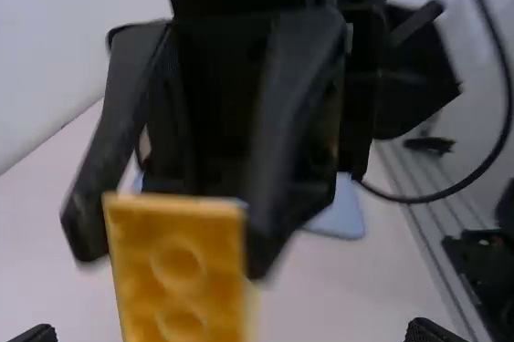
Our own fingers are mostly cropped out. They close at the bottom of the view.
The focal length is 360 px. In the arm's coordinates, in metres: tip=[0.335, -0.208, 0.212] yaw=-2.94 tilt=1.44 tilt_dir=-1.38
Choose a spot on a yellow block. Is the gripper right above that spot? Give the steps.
Yellow block: at (145, 295)
Where the gripper would land: (231, 341)
Offset right in the picture ≈ -0.021 m
Offset up in the picture ≈ -0.005 m, ignoring height (the point only appears above the landing spot because of the viewpoint)
Picture right, in the arm's axes = (cos(yaw), sin(yaw)) = (cos(-2.94), sin(-2.94)) = (-0.980, -0.200)
Picture up, in the arm's axes = (-sin(yaw), cos(yaw)) = (0.200, -0.980)
Move = offset right * picture right + offset up * picture up = -0.021 * (-0.980, -0.200) + (-0.005) * (0.200, -0.980) = (0.020, 0.009) m
New position = tip + move = (0.335, -0.208) + (0.020, 0.009) = (0.355, -0.199) m
Distance to move = sqrt(0.020^2 + 0.009^2) = 0.022 m
Lined up (within 0.02 m)? 0.022 >= 0.02, so no
